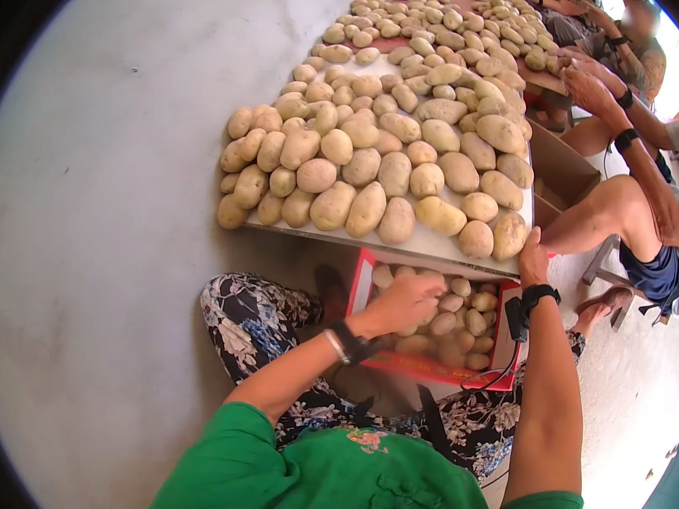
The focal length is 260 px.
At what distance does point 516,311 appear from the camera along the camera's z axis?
0.318m

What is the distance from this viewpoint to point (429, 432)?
374 mm

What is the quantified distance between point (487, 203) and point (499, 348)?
0.394 m

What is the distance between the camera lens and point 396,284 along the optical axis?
344 millimetres

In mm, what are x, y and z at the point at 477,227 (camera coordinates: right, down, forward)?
(200, -42, 344)

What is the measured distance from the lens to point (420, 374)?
496 millimetres

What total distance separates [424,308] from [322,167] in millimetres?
267

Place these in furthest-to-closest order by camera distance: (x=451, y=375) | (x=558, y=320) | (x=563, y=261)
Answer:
(x=563, y=261) > (x=451, y=375) > (x=558, y=320)

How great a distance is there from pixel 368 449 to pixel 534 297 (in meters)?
0.285

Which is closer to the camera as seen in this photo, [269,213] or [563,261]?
[269,213]

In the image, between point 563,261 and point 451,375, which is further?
point 563,261

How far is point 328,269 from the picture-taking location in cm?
79.0

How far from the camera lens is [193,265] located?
45.4cm

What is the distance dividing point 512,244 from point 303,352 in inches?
13.11

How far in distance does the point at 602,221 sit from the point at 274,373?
1.919 feet

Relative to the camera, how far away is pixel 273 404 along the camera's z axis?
273 millimetres

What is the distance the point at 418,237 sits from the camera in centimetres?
40.8

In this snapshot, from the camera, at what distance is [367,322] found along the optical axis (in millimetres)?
327

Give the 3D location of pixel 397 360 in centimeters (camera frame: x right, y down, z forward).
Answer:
(12.8, 23.8, 54.5)

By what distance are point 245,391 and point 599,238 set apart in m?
0.631

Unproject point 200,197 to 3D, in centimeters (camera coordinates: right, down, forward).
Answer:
(-26.6, -11.2, 44.3)

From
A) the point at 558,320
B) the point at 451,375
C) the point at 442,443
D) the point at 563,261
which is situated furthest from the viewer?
the point at 563,261
